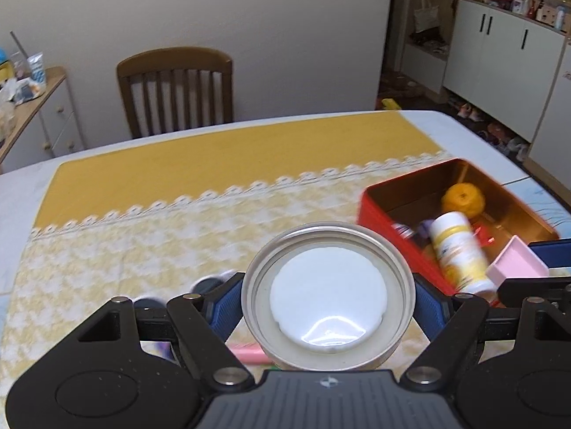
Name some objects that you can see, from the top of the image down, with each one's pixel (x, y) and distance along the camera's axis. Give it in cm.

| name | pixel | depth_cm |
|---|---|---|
| white cabinet | [538, 54] | 167.1 |
| white cabinet | [425, 68] | 276.0 |
| white cabinet | [499, 72] | 202.2 |
| wooden chair | [177, 88] | 104.8 |
| white cabinet | [54, 113] | 74.0 |
| white cabinet | [69, 141] | 85.9 |
| orange fruit | [466, 198] | 37.5 |
| red box | [409, 199] | 42.3 |
| white yellow bottle | [461, 259] | 30.5 |
| pink marker | [252, 354] | 25.3 |

